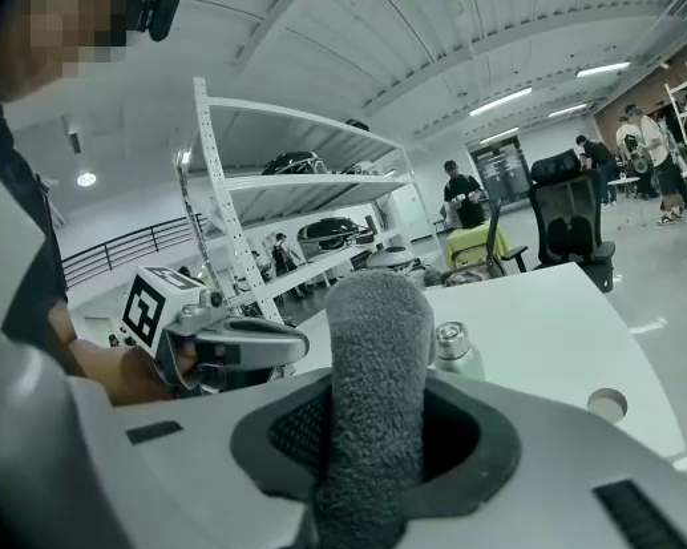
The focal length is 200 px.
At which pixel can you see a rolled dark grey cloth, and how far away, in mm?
(374, 391), 66 mm

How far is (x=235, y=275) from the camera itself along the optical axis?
245.38 inches

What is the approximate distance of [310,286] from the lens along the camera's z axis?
5.283m

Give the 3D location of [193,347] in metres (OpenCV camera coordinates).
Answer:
(-0.142, 0.068, 0.166)

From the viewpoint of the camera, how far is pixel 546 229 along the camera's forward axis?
927 millimetres

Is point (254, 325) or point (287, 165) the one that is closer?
point (254, 325)

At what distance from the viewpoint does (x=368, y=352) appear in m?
0.071

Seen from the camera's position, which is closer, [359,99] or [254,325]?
[254,325]

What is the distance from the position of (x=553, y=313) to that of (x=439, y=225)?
19.151 feet

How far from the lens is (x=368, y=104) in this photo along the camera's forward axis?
7.892ft

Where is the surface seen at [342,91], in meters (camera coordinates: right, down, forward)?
(-0.099, -2.320, 2.020)

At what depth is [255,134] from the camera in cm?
102.0

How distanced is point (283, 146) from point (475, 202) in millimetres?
2440

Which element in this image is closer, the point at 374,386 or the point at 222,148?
the point at 374,386

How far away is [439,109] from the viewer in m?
2.948

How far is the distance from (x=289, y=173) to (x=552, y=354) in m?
1.208

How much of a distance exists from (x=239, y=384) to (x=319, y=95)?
114.48 inches

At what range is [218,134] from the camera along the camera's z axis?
87.5 cm
